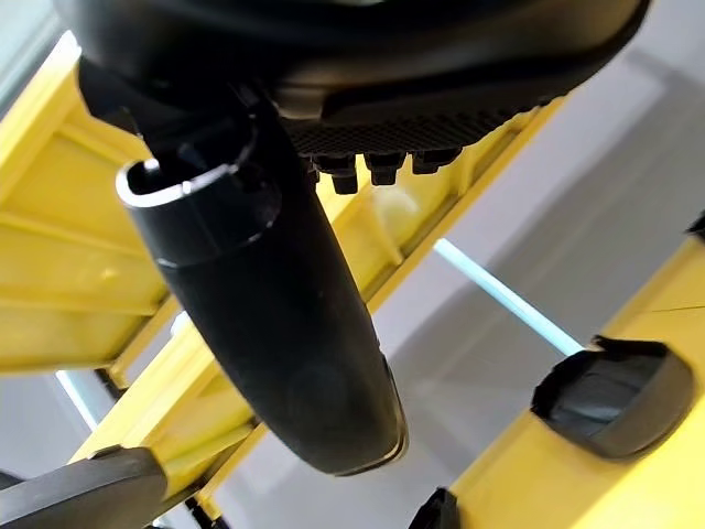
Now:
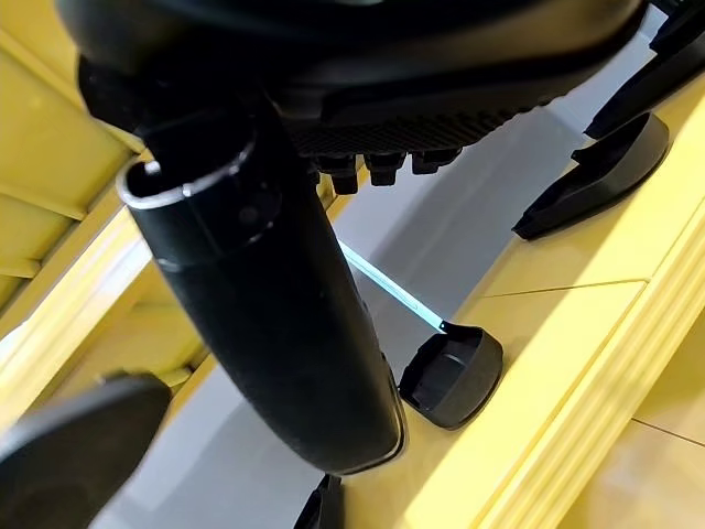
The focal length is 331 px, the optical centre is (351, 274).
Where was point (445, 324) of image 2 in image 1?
[601, 339]
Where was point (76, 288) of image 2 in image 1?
hidden
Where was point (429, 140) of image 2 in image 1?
on the gripper
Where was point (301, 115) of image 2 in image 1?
on the gripper
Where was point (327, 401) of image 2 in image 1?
on the gripper
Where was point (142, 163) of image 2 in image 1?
on the gripper
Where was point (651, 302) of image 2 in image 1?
out of view
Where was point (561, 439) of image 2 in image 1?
out of view
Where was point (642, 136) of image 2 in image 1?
out of view
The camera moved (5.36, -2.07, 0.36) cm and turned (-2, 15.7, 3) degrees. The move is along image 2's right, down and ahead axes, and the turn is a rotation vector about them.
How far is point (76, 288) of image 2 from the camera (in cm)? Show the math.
Match in image 1: hidden, so can't triangulate
Estimated depth ~ 27.6 cm
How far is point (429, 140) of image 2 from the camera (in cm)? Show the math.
Match in image 1: it moves with the camera, so can't triangulate
Estimated depth ~ 6.6 cm
